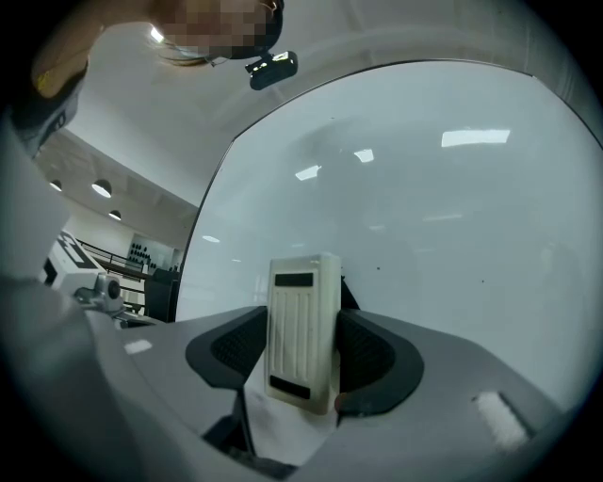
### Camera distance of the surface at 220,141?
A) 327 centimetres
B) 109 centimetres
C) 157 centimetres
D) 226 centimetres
D

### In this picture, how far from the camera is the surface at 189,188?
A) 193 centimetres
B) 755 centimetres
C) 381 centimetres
A

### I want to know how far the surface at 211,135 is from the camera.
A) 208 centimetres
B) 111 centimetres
A

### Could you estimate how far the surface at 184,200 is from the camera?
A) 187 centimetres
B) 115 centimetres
A

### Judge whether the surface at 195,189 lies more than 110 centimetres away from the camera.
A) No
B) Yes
B

